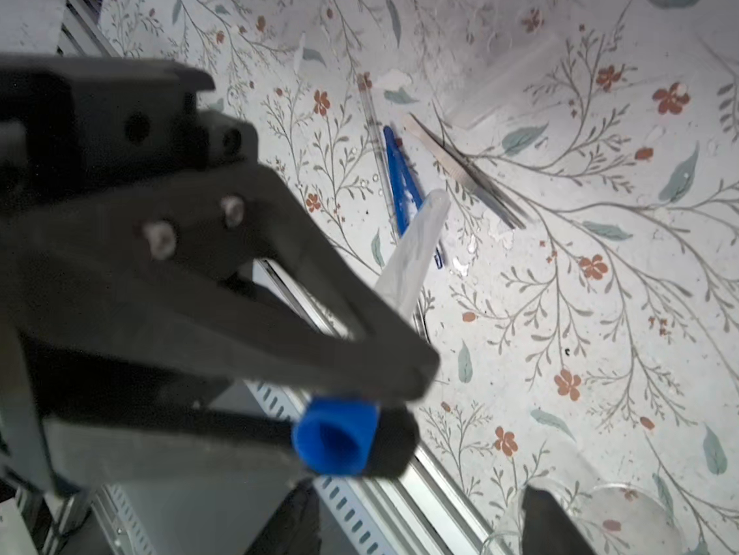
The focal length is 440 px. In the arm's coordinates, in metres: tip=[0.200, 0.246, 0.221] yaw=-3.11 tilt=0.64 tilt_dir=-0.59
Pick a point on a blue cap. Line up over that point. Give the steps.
Blue cap: pixel (337, 436)
Where the gripper would land: (588, 317)
Error right in the image ≈ -0.012 m
Error up in the image ≈ 0.017 m (measured in the arm's xy plane; from this camera angle, the point appears below the landing spot)
Image right, in the arm's axes = (cos(yaw), sin(yaw)) = (cos(-3.11), sin(-3.11)) = (-1.000, -0.032)
Image up, in the arm's axes = (-sin(yaw), cos(yaw)) = (0.032, -1.000)
Move = error right × image right + error up × image up = -0.012 × (-1.000, -0.032) + 0.017 × (0.032, -1.000) = (0.013, -0.017) m
Goal = tip + move = (0.200, 0.246) + (0.013, -0.017) = (0.213, 0.229) m
Length of the move = √(0.013² + (-0.017)²) = 0.021 m
Lined up to begin with (within 0.02 m)? 0.021 ≥ 0.02, so no
